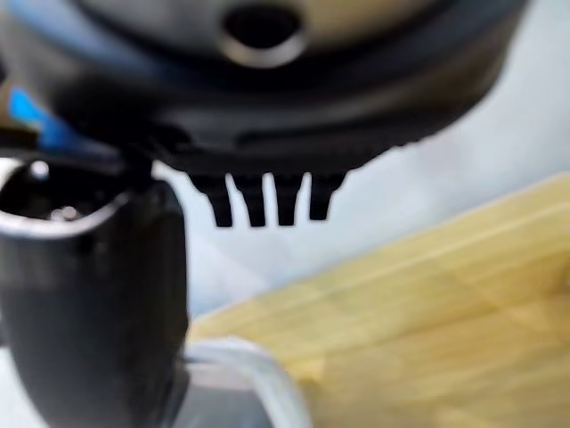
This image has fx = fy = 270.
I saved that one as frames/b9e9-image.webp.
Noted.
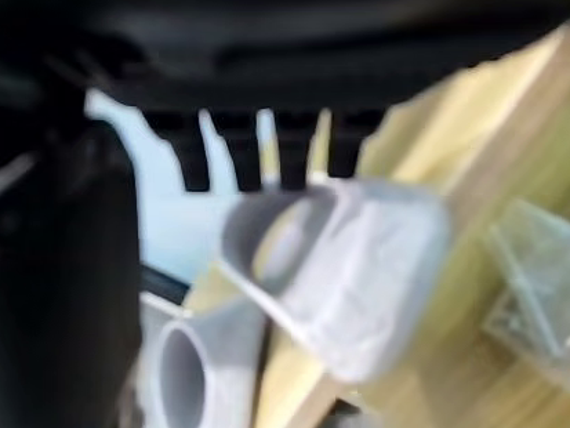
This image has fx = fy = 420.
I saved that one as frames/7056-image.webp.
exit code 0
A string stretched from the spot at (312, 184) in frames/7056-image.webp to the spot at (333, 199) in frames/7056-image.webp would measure 2.5 cm.
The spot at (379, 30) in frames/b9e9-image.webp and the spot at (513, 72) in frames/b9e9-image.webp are 24.0 cm apart.
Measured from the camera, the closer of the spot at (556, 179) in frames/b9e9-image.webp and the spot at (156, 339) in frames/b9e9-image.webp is the spot at (156, 339) in frames/b9e9-image.webp.
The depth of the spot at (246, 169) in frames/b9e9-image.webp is 7.3 cm.
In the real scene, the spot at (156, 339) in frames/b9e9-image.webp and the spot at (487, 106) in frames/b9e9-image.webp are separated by 26.9 cm, point to point.
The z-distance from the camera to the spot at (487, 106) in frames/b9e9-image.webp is 21.0 cm.
